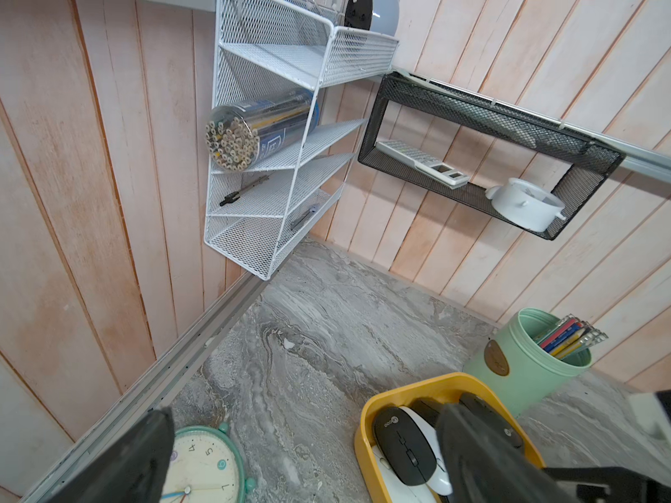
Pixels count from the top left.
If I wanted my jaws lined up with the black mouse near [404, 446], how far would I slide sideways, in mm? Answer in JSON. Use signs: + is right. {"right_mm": 125}
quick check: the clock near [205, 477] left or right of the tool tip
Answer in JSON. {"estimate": "left"}
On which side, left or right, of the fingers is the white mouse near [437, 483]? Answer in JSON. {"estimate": "right"}
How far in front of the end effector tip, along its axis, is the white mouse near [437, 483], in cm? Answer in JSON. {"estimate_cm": 12.9}
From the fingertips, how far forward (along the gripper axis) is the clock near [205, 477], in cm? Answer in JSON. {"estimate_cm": 12.7}
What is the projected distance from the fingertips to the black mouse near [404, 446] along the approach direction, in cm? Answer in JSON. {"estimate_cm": 15.5}
